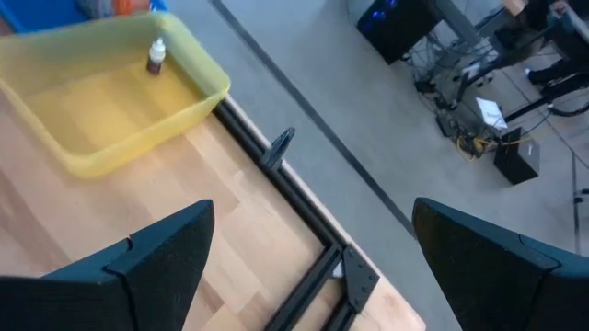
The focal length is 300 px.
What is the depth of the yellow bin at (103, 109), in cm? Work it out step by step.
Actual size ~ 18.8 cm
Edge pixels: (26, 121), (189, 31)
Size in the image = sqrt((189 - 26)**2 + (121 - 31)**2) = 186 px
Depth = focal length * actual size / size in the image = 300 * 18.8 / 186 = 30.3 cm
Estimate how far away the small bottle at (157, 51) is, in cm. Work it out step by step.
Actual size ~ 4.5 cm
Edge pixels: (153, 73), (160, 37)
Size in the image = sqrt((160 - 153)**2 + (73 - 37)**2) = 37 px
Depth = focal length * actual size / size in the image = 300 * 4.5 / 37 = 36.5 cm
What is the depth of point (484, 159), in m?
2.503
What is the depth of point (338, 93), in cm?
196.3
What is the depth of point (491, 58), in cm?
276.7
